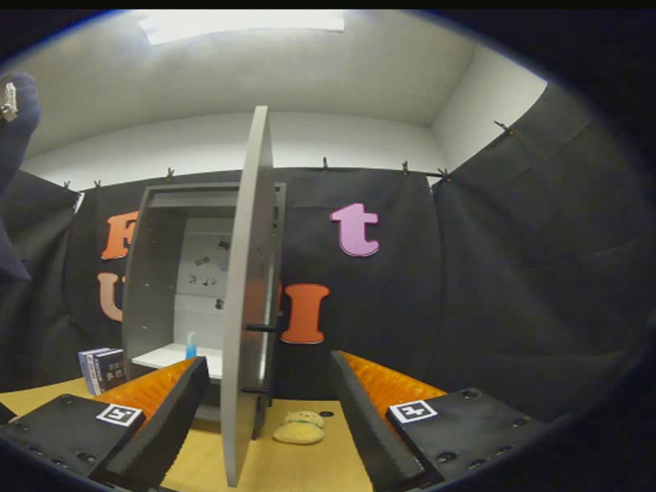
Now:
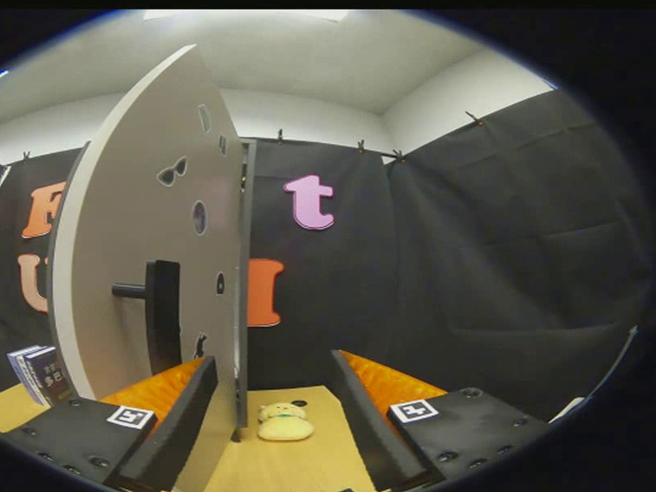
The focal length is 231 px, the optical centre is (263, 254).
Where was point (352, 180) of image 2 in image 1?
[397, 205]
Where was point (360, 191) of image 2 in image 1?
[405, 216]
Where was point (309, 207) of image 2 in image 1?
[354, 235]
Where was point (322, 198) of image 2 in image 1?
[367, 225]
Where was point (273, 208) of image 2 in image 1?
[320, 237]
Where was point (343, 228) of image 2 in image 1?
[388, 255]
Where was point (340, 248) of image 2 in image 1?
[385, 274]
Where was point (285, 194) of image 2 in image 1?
[331, 224]
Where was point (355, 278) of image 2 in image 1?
[396, 303]
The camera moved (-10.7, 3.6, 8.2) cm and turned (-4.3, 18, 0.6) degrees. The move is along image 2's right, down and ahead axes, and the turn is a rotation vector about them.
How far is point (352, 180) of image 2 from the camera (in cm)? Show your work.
In image 1: (397, 205)
Lens distortion: too large to triangulate
Estimated depth ≈ 96.4 cm
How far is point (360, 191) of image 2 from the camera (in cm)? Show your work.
In image 1: (405, 216)
Lens distortion: too large to triangulate
Estimated depth ≈ 96.0 cm
